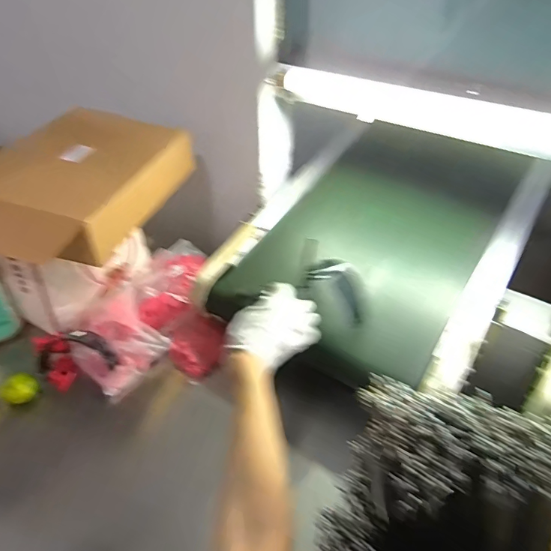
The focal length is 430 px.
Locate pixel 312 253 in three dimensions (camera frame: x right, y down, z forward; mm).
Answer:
(54, -33, 626)

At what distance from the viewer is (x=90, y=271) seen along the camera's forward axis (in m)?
0.825

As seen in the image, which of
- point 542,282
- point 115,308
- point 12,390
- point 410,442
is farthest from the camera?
point 542,282

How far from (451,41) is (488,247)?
1643 mm

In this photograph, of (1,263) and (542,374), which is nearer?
(542,374)

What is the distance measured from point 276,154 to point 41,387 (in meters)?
0.674

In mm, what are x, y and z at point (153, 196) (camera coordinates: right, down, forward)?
(-218, -142, 773)

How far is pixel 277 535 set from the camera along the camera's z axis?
1.102 feet

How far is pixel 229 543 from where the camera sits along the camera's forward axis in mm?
335

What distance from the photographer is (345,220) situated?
0.843 metres

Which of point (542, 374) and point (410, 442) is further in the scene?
point (542, 374)

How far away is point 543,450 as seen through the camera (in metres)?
0.323

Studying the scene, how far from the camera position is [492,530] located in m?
0.353

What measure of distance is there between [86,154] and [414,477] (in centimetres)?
76.9

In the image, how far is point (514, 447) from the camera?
332 millimetres

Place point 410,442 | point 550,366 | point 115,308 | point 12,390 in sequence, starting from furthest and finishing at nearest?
point 115,308, point 12,390, point 550,366, point 410,442

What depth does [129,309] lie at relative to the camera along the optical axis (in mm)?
808

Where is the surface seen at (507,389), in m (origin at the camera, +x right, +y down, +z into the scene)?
(0.500, 0.246, 0.903)

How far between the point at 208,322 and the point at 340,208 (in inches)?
13.60

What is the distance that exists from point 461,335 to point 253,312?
1.085ft

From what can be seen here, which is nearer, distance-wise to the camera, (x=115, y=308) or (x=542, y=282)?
(x=115, y=308)

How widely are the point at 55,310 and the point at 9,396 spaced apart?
6.73 inches

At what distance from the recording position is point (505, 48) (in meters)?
2.044
